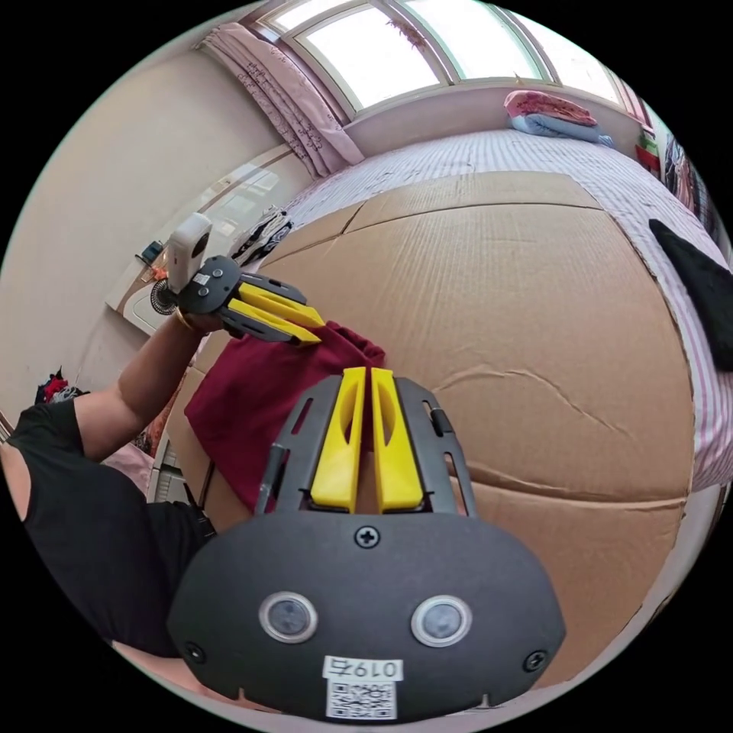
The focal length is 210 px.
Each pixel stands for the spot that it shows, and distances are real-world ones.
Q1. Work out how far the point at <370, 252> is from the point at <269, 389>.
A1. approx 49.0cm

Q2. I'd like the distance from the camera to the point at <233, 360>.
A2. It's roughly 63.8cm from the lens.

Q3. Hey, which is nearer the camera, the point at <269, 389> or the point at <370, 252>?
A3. Pretty sure it's the point at <269, 389>.

